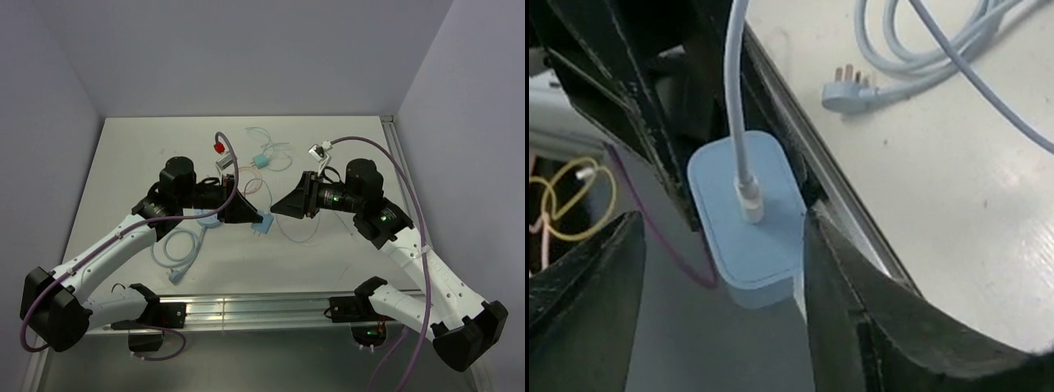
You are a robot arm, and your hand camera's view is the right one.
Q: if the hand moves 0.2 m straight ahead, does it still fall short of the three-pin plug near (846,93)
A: Yep
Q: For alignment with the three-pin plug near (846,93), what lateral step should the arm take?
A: Right: 9 cm
